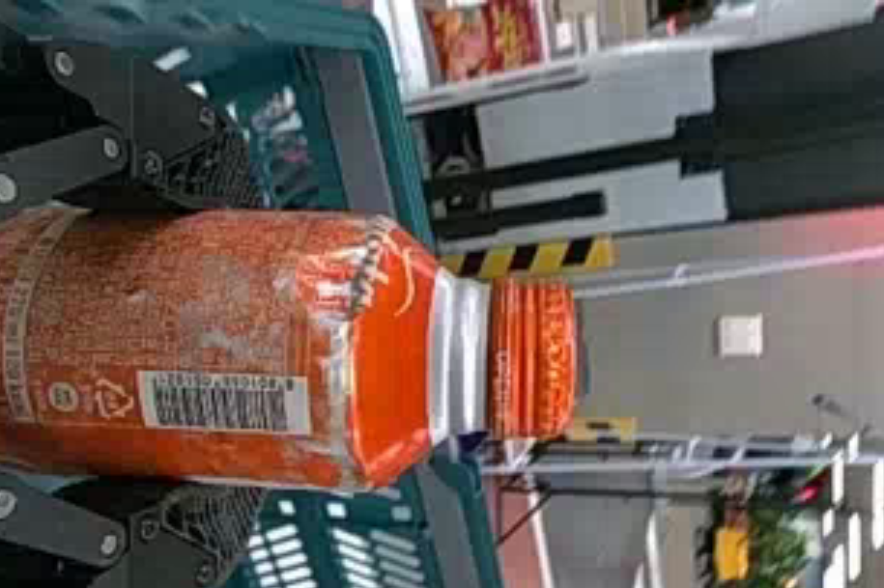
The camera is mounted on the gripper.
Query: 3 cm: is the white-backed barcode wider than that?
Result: no
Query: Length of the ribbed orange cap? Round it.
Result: It measures roughly 4 cm.
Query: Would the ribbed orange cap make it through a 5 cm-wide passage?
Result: yes
